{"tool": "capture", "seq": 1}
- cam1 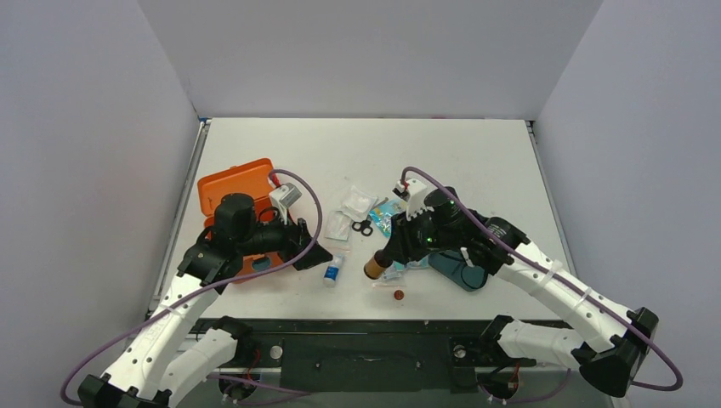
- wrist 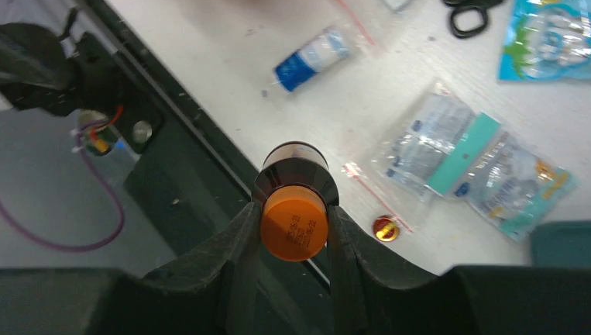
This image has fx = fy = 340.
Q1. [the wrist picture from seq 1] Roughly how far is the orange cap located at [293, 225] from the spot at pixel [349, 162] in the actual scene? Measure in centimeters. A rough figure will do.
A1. 22 cm

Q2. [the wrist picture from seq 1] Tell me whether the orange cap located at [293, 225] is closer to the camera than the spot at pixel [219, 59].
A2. yep

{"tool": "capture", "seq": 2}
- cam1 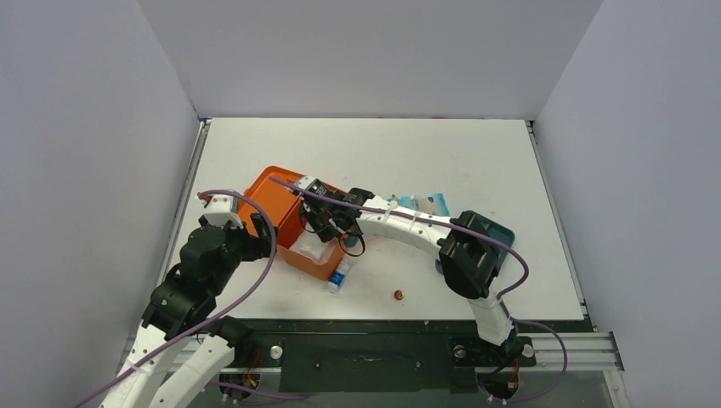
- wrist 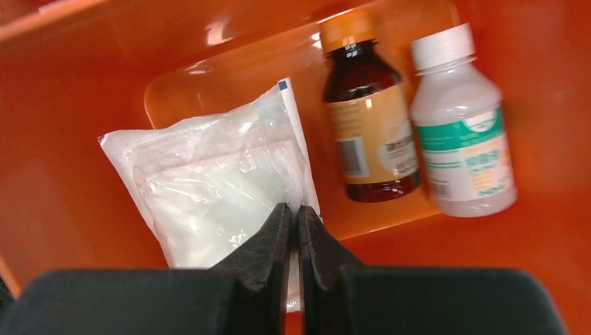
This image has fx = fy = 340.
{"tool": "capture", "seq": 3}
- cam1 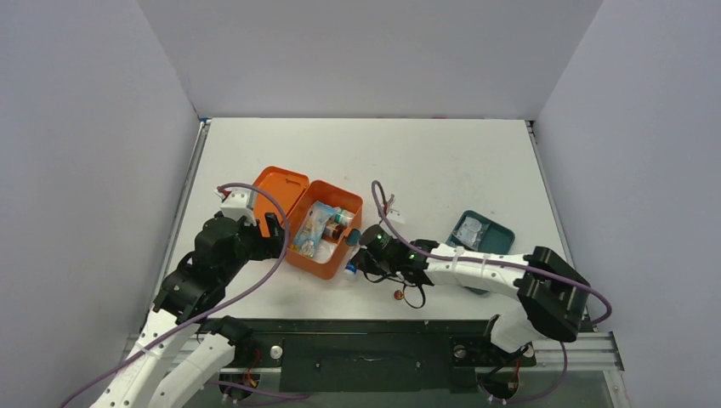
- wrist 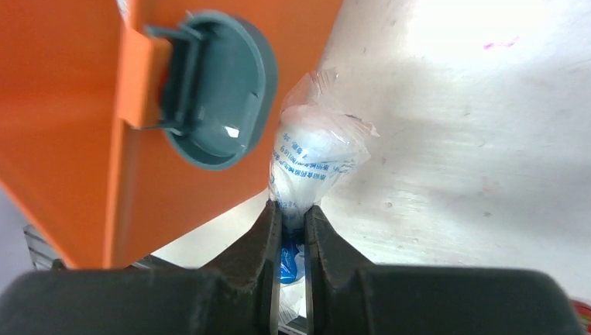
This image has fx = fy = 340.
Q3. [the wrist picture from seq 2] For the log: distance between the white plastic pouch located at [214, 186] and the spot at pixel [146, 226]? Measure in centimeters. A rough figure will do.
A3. 6 cm

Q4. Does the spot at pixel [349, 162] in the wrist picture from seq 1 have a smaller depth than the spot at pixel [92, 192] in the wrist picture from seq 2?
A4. nope

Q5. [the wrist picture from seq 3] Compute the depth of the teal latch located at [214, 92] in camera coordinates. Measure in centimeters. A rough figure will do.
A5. 11 cm

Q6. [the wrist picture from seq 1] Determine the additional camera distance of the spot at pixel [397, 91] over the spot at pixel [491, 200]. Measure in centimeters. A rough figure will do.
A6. 5 cm

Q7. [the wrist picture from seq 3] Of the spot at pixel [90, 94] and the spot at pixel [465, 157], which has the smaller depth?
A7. the spot at pixel [465, 157]

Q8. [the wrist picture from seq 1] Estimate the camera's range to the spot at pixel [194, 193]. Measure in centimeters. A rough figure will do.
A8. 43 cm

